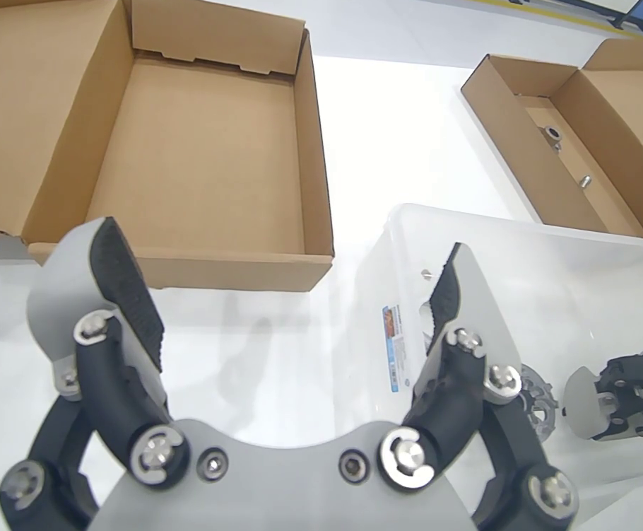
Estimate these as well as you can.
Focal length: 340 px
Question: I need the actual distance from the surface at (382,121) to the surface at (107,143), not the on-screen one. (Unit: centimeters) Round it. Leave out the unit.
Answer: 35

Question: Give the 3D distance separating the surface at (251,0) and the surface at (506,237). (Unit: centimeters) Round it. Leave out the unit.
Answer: 152

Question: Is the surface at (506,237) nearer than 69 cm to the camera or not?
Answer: yes

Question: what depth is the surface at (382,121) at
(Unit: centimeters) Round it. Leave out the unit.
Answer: 46

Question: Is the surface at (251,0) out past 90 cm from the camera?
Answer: yes

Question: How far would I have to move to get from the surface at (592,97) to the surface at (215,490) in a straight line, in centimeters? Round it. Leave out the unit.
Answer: 73

